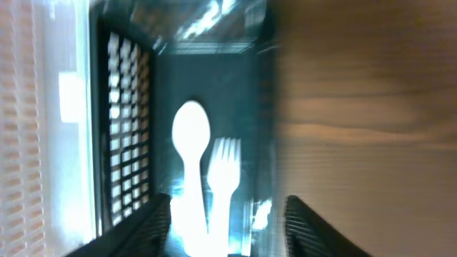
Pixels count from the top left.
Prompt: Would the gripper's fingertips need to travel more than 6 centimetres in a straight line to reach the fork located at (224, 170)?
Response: yep

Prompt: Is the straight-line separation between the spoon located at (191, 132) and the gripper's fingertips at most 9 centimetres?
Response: nope

